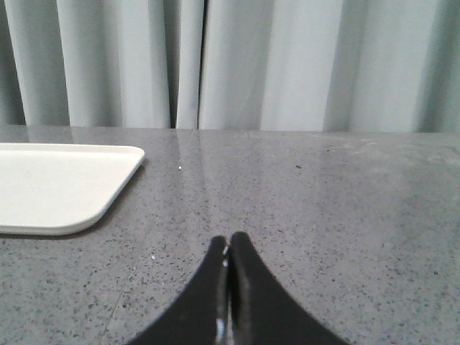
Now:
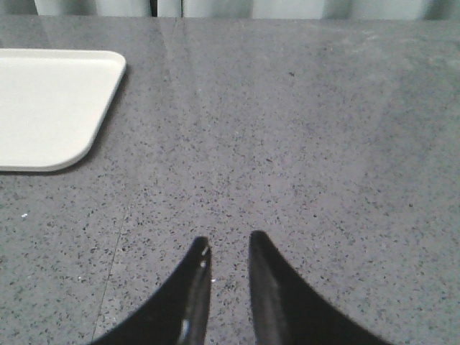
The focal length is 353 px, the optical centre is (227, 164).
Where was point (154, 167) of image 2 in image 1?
[164, 235]
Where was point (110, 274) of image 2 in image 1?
[106, 330]
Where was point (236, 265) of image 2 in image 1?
hidden
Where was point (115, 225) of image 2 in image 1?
[118, 283]
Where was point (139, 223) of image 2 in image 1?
[143, 282]
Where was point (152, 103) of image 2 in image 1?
[166, 185]
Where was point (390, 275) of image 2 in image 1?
[426, 338]
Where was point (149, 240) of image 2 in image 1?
[152, 298]
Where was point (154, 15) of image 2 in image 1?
[173, 127]
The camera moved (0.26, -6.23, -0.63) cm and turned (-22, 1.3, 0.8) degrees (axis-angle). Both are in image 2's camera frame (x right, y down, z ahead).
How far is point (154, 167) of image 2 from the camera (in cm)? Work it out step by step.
Match in image 1: (164, 235)
Lens distortion: small
Without the rotation = (164, 235) rotated by (22, -1.3, -0.8) degrees = (156, 99)
Disparity in y = 99 - 167 = -68 px
Pixels from centre = 99 - 164 = -65 px
Depth = (focal length · move down - pixels from centre · move ahead) / disparity = (353 · (-6.23) - (-65) · (-0.63)) / (-68) = (-2199.19 - 40.95) / (-68) = -2240.14 / (-68) = 32.9 cm
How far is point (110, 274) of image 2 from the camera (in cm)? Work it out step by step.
Match in image 1: (106, 330)
Lens distortion: small
Without the rotation = (106, 330) rotated by (22, -1.3, -0.8) degrees = (110, 186)
Disparity in y = 186 - 274 = -88 px
Pixels from centre = 186 - 164 = 22 px
Depth = (focal length · move down - pixels from centre · move ahead) / disparity = (353 · (-6.23) - 22 · (-0.63)) / (-88) = (-2199.19 - (-13.86)) / (-88) = -2185.33 / (-88) = 24.8 cm
